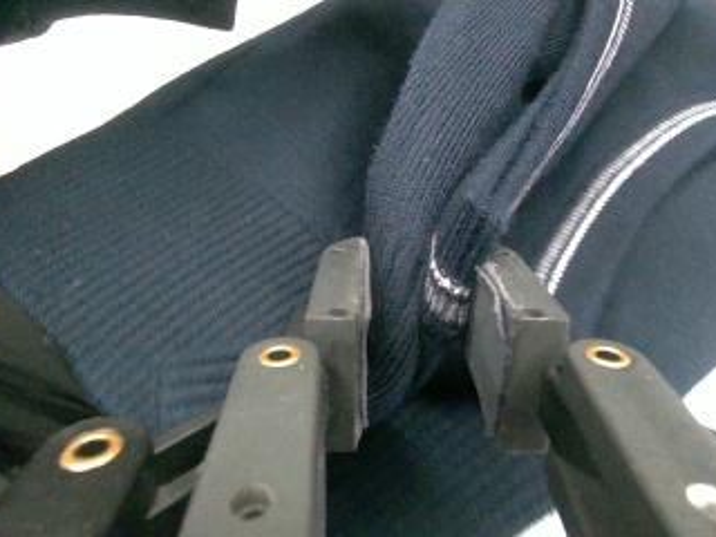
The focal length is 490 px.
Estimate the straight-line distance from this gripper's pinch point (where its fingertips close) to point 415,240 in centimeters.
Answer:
1.8

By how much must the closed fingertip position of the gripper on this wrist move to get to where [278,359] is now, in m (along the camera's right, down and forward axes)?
(-0.025, 0.007, -0.040)

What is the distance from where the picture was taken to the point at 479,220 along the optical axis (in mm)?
95

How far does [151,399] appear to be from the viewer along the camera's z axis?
0.126m

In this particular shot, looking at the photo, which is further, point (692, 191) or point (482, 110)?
point (692, 191)

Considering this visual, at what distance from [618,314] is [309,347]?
9.8cm

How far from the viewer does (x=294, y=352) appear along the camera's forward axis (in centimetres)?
7.1

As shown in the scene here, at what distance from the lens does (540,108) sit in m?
0.098

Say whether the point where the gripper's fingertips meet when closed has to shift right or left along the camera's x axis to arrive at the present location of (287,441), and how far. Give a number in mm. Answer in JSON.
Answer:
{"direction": "left", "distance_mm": 21}

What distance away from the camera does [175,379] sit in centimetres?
12.9

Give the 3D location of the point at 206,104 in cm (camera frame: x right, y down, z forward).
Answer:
(-6.1, -6.7, 20.0)

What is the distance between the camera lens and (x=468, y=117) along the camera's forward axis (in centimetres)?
9.7

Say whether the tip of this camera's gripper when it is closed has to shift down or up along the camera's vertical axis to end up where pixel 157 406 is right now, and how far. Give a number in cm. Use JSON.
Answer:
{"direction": "down", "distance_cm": 2.8}

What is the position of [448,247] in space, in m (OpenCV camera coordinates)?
(0.018, -0.004, 0.097)

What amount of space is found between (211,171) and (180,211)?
0.020 meters

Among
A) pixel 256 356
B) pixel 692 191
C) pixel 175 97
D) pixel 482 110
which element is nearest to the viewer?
pixel 256 356

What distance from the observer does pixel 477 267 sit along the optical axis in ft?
0.315

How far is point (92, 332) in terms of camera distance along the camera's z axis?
5.83 inches

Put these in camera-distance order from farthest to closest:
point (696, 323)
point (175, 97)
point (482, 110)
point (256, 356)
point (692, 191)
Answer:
point (175, 97) > point (692, 191) > point (696, 323) > point (482, 110) > point (256, 356)

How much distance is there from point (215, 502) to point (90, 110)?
294 millimetres

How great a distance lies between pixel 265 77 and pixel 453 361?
15.3 cm

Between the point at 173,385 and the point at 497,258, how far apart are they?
8.8cm

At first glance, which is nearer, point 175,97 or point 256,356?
point 256,356

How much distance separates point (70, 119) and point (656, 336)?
0.300 meters

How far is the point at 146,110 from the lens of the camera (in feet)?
0.665

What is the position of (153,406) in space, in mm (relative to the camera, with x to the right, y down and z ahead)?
(-51, 35, 124)

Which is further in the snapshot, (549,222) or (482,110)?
(549,222)
